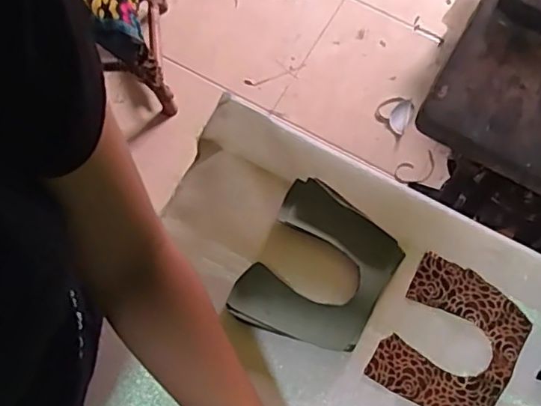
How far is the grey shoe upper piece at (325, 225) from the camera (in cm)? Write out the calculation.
Endpoints: (338, 194), (261, 328)
Physical size ≈ 15.1 cm
Size in the image = √((338 - 261)² + (328 - 194)²) = 155 px
Focal length ≈ 580 px
Depth = focal length · physical size / size in the image = 580 · 15.1 / 155 = 56.5 cm
